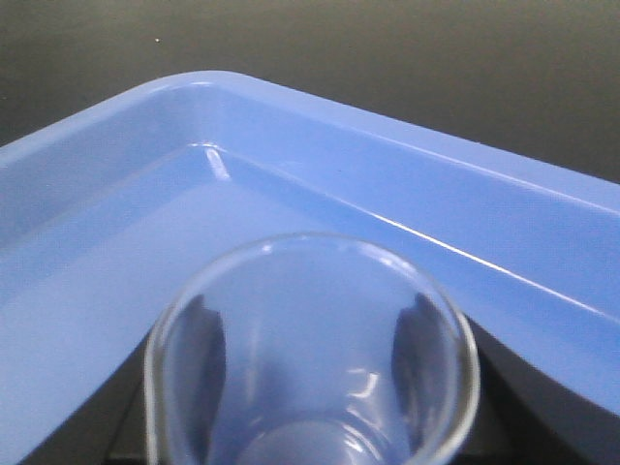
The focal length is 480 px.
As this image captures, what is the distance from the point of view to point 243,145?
0.211m

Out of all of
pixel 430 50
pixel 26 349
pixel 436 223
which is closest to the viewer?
pixel 26 349

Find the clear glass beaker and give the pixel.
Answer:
(310,292)

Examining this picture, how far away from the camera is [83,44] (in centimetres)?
37.4

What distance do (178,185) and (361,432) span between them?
0.136m

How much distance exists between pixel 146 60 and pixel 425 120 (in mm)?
204

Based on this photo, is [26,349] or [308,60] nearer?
[26,349]

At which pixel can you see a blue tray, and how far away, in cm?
(117, 281), 17.2 cm

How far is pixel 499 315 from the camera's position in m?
0.149

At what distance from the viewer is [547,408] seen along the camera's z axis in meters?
0.070

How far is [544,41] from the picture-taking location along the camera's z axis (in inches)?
12.66

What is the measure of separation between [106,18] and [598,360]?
441 millimetres

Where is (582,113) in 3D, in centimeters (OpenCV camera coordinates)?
(13.9, -5.3, 24.6)

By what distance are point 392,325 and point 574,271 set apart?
9.0cm

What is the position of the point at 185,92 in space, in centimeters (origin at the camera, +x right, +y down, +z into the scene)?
(-5.6, -5.6, 21.7)

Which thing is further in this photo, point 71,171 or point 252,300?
point 71,171

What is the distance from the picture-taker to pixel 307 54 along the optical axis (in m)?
0.329

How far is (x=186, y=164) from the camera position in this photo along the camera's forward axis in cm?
22.1

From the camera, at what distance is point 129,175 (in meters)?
0.210
